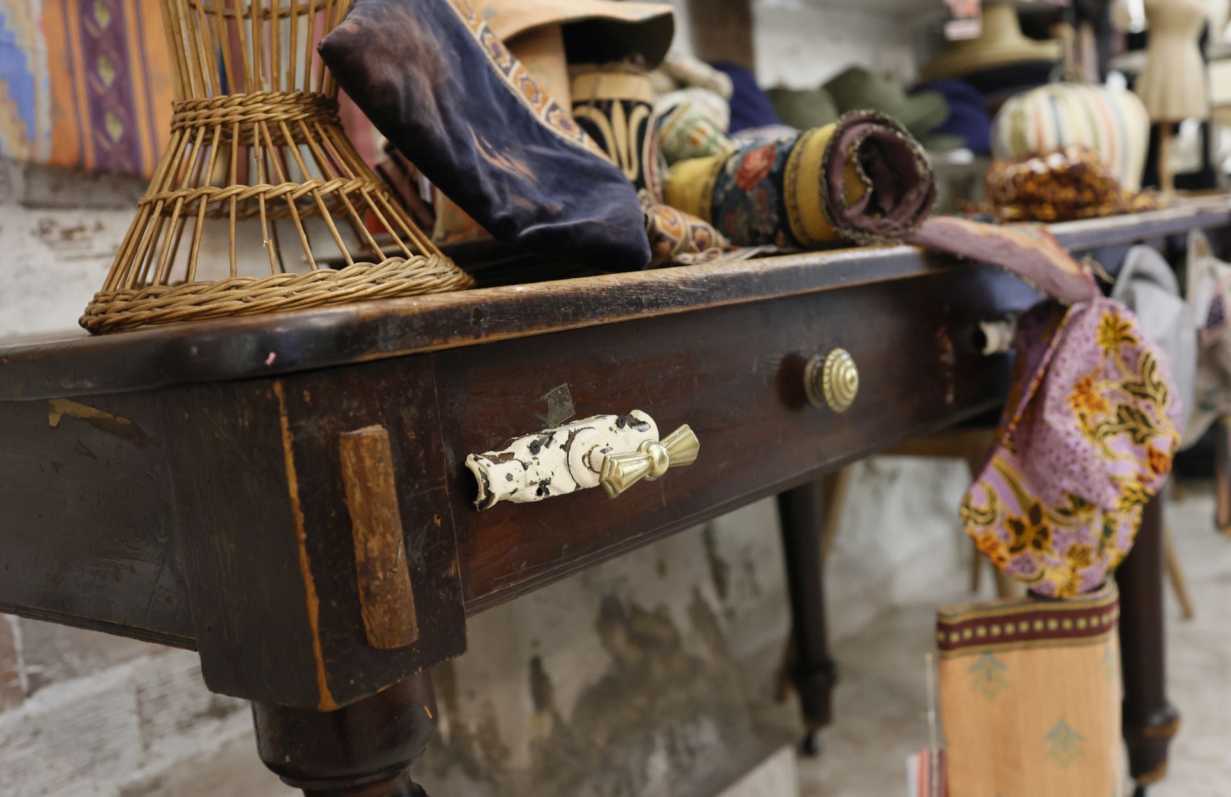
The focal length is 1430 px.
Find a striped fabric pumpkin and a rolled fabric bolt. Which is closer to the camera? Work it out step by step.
Striped fabric pumpkin: pixel (1076, 125), depth ≈ 177.9 cm
Rolled fabric bolt: pixel (814, 187), depth ≈ 106.6 cm
Comparison: 106.6 < 177.9
Closer to the camera: rolled fabric bolt
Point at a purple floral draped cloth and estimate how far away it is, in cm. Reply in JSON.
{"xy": [1075, 447], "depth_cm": 113.9}
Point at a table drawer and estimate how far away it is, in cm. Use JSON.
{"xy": [718, 406], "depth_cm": 93.9}
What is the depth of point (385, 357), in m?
0.749
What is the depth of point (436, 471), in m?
0.774
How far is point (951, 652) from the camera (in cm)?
117.0
